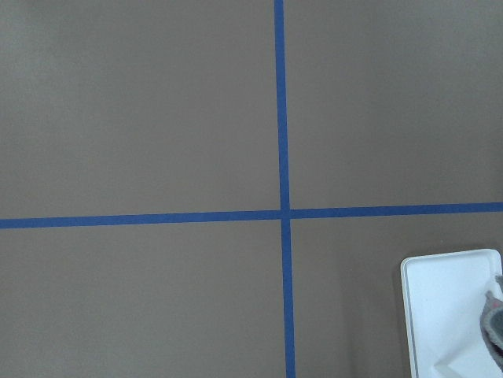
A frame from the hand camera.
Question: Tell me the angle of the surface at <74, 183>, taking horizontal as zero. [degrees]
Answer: Around 0°

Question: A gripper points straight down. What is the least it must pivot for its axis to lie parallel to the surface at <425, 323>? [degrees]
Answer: Around 89°

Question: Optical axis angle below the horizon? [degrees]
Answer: Around 88°

